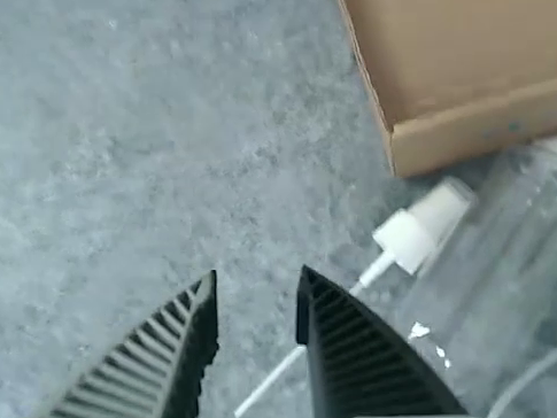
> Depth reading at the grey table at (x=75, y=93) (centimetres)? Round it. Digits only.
28
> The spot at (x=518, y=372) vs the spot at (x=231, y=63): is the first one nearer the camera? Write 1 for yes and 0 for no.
1
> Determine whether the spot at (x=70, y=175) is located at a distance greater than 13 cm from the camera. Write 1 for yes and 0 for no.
1
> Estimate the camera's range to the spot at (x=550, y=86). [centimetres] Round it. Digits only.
18
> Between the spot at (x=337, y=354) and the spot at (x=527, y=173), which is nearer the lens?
spot at (x=337, y=354)
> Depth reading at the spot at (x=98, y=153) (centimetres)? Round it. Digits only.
27
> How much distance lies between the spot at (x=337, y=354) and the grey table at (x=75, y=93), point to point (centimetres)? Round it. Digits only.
24
